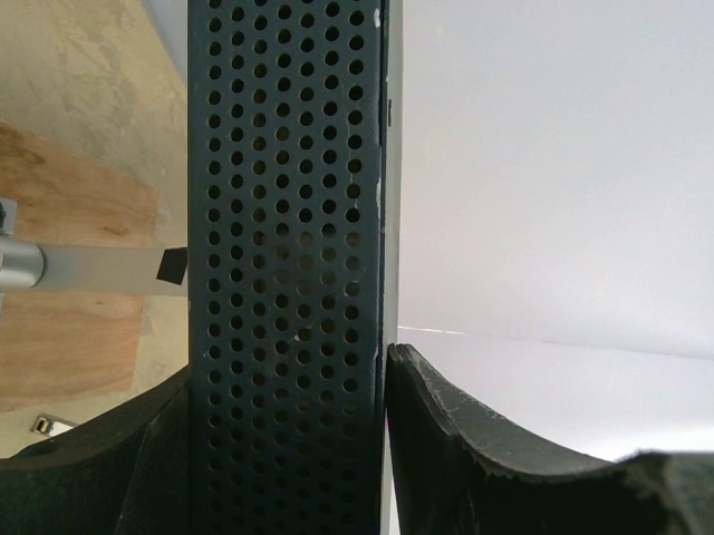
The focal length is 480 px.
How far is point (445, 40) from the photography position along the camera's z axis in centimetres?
52.0

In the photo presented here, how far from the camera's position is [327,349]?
99 mm

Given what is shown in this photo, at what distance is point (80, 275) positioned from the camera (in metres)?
0.310

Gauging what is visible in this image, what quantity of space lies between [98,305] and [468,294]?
691mm

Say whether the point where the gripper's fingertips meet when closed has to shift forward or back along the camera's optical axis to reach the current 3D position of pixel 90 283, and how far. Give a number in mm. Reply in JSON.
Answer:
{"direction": "forward", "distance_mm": 161}

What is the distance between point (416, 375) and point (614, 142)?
0.597 meters

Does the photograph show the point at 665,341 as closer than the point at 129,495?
No

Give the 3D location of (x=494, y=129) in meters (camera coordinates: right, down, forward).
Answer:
(0.172, -0.173, 0.609)

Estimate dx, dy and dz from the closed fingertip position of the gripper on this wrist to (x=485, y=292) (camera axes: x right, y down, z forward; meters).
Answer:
(0.263, 0.023, 0.794)

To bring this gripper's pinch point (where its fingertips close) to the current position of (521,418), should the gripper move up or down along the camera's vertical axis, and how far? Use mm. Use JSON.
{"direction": "down", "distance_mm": 284}

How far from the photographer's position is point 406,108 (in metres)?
0.602

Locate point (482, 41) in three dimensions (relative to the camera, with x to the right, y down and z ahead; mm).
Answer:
(133, -241, 516)

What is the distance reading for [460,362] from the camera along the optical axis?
1056 millimetres

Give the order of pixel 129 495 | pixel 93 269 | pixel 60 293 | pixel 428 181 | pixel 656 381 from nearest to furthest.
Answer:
pixel 129 495
pixel 93 269
pixel 60 293
pixel 428 181
pixel 656 381

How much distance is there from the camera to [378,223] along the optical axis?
0.311ft

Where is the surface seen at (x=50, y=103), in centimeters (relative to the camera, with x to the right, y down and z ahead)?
(-25.8, -13.8, 39.0)

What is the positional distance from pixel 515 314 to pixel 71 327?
82.3cm

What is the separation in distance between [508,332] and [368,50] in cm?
104.7

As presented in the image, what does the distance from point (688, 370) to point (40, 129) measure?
121.3cm

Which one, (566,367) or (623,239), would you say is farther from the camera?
(566,367)

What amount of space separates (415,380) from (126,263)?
0.261 meters

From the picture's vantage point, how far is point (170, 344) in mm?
583

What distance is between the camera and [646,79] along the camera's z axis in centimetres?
52.2

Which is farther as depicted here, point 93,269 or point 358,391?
point 93,269

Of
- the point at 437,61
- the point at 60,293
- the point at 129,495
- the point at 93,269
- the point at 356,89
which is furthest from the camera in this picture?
the point at 437,61

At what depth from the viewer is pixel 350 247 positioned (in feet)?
0.314

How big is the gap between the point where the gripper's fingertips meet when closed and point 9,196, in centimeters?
33.1
